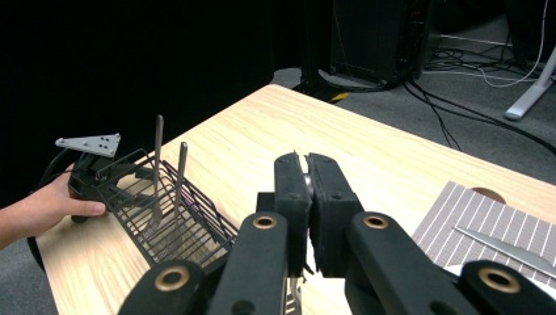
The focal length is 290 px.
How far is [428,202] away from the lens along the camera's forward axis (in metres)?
0.42

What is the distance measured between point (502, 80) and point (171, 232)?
2088mm

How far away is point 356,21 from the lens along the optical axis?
1.66 m

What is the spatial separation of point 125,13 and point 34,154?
56.1cm

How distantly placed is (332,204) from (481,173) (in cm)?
48.6

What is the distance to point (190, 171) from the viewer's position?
0.55 m

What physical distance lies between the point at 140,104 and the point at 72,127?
249 mm

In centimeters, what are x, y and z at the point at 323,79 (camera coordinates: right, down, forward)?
(29.9, -50.7, 186.1)

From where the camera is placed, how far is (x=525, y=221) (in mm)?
379

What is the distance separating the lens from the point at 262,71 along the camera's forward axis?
1.59 meters

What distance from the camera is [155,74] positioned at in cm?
113.3

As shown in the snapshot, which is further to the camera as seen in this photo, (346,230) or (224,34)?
(224,34)

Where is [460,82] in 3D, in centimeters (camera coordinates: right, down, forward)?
(114.7, -46.9, 176.9)

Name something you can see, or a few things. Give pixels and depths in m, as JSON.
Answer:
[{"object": "slim silver knife", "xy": [504, 248], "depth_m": 0.353}]

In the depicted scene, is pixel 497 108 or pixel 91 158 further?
pixel 497 108

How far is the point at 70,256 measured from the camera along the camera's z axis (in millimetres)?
440

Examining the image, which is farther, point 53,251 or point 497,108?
point 497,108

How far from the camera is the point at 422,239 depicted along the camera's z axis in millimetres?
380
